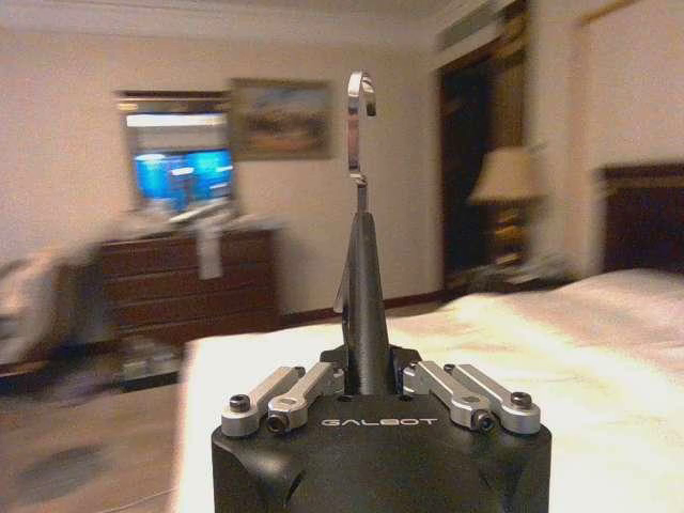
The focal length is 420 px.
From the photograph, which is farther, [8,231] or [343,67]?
[343,67]

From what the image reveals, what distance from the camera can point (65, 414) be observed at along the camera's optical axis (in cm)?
233.5

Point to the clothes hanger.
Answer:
[360, 214]

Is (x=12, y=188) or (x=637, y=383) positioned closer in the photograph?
(x=637, y=383)

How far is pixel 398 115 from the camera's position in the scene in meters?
3.732

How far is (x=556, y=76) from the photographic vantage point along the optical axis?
98.51 inches

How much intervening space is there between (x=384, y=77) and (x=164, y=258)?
2357mm

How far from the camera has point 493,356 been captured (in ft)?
4.432

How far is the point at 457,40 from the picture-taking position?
3360mm

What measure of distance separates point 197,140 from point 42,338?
1.681 m

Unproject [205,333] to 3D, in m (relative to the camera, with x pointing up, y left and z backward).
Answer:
(-0.511, 0.970, -2.951)

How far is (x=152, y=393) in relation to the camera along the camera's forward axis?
2535 millimetres

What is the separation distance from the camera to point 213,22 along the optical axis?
313.1cm

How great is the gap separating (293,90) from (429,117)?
4.148ft

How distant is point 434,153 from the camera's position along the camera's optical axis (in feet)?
12.642

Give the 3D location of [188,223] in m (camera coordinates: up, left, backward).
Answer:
(0.256, 1.066, -2.886)

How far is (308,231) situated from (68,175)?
180.9cm

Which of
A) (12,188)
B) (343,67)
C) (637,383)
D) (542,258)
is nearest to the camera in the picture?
(637,383)
